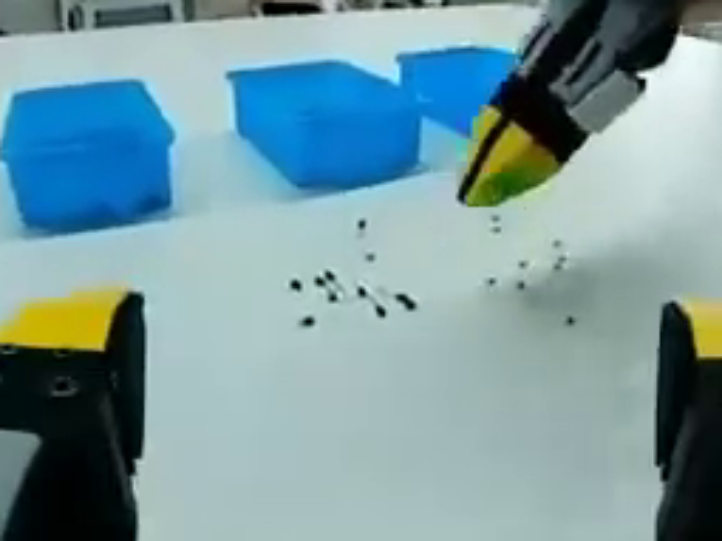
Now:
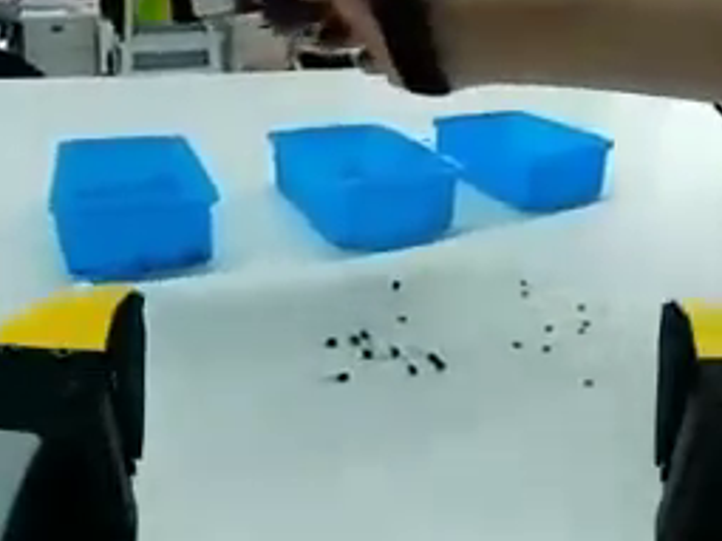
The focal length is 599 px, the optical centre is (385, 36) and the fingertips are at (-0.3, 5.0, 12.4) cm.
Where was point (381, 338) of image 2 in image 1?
[346, 279]
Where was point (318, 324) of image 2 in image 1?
[281, 266]
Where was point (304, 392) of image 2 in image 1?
[270, 339]
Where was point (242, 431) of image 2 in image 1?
[204, 384]
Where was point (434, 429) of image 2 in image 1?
[408, 377]
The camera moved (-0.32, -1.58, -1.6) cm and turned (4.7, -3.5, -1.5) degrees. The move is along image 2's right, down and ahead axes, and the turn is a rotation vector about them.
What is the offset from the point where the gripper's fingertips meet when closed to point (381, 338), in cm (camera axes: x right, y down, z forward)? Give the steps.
In image 1: (346, 279)
Lens distortion: too large to triangulate
Depth ≈ 30.9 cm
Right of the camera ≈ -0.2 cm
Down from the camera ≈ 17.1 cm
From the fingertips = (right, down, depth) - fingertips = (-0.2, 17.1, 30.9) - (-0.3, 5.0, 12.4) = (0.1, 12.1, 18.5) cm
Between the fingers? no
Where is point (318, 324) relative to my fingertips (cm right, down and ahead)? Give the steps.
In image 1: (281, 266)
Lens distortion: too large to triangulate
Depth ≈ 32.2 cm
Right of the camera ≈ -3.9 cm
Down from the camera ≈ 16.9 cm
From the fingertips = (right, down, depth) - fingertips = (-3.9, 16.9, 32.2) - (-0.3, 5.0, 12.4) = (-3.6, 11.9, 19.8) cm
Between the fingers? no
